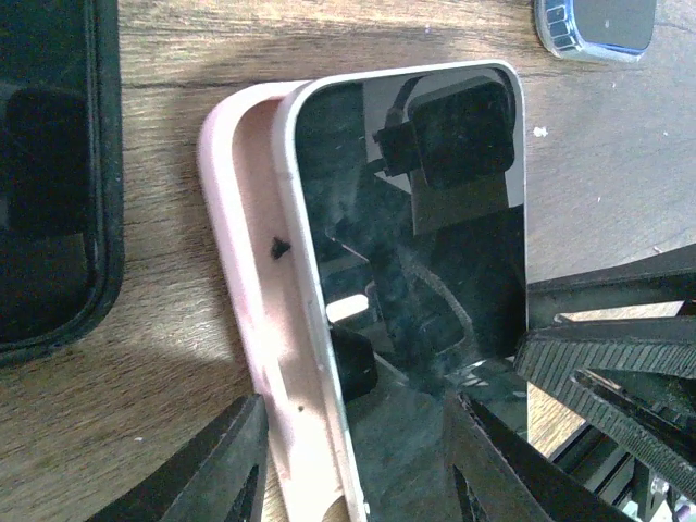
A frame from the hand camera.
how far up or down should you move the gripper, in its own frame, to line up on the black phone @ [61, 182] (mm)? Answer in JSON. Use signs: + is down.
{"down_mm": -56}
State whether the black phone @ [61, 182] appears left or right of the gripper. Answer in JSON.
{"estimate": "left"}
